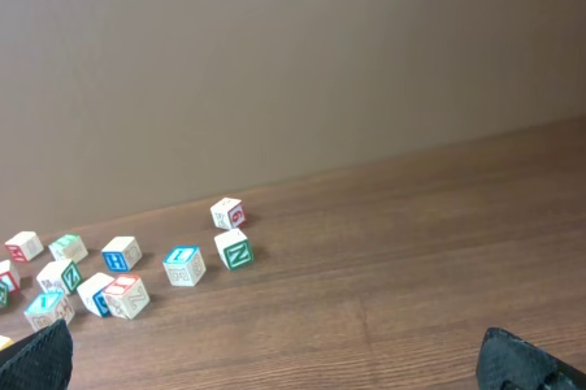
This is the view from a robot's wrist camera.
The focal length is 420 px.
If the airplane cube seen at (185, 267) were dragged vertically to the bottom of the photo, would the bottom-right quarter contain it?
No
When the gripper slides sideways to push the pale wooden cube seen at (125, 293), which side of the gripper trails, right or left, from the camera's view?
Right
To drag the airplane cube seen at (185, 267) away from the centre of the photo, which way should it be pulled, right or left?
Left
